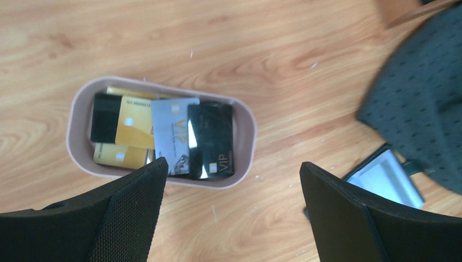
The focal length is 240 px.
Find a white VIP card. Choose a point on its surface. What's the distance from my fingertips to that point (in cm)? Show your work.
Where the fingertips would meet: pixel (234, 162), depth ≈ 14.9 cm
White VIP card: pixel (169, 110), depth ≈ 26.6 cm
Forward = object depth − fingertip depth = 26.6 − 14.9 = 11.7 cm
Right of the fingertips ≈ -7.4 cm
Down from the fingertips ≈ -4.4 cm
Distance = √(forward² + right² + down²) = √(11.7² + (-7.4)² + (-4.4)²) = 14.5 cm
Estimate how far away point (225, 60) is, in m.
0.300
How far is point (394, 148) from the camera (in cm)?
33.4
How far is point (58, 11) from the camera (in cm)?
26.8
